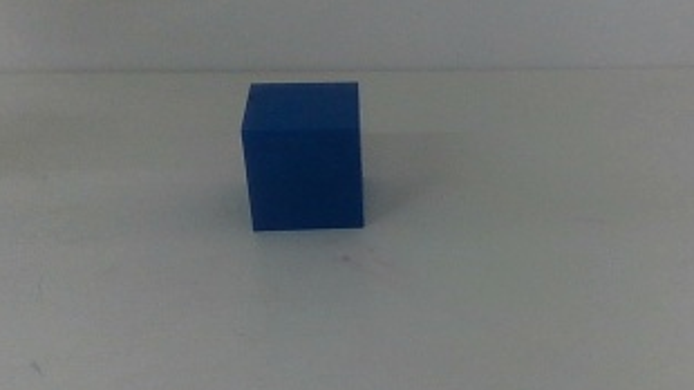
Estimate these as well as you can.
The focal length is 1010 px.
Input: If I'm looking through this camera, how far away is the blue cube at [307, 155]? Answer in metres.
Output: 0.449 metres
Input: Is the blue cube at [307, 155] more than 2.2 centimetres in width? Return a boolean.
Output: True
